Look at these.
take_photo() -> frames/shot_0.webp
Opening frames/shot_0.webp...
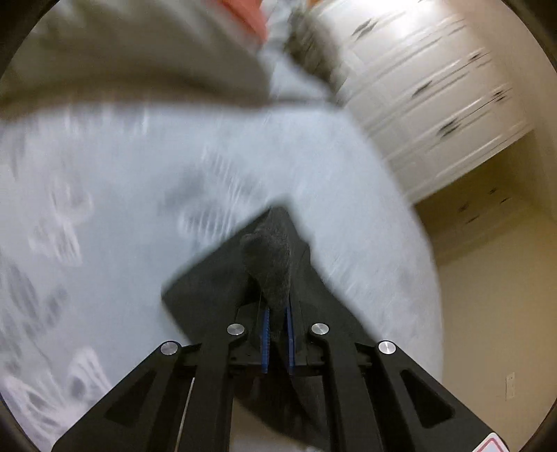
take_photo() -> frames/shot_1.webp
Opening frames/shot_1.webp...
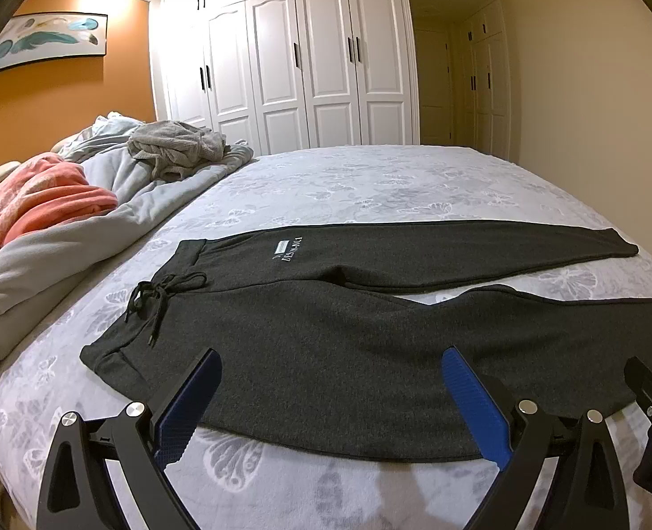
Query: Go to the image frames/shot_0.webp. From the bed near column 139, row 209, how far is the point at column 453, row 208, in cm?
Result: Around 439.2 centimetres.
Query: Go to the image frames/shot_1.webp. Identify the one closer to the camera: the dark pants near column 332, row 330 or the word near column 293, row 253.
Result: Going with the dark pants.
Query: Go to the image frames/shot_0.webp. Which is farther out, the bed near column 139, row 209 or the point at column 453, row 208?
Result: The point at column 453, row 208, I'd say.
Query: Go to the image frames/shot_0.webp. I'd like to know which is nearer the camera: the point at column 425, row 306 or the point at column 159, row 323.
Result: Looks like the point at column 159, row 323.
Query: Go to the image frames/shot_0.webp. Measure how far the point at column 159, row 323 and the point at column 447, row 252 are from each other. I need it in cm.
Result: I get 345.5 centimetres.
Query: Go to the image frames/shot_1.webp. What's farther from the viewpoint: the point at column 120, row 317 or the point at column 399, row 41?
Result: That's the point at column 399, row 41.
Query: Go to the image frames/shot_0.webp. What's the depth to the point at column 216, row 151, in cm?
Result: The depth is 26.7 centimetres.
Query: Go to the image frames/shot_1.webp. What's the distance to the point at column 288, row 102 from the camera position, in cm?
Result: Close to 189.3 centimetres.
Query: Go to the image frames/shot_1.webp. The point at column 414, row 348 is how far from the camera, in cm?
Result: Roughly 21.3 centimetres from the viewpoint.
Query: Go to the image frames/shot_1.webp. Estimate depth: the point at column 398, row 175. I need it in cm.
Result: It's about 76.5 centimetres away.
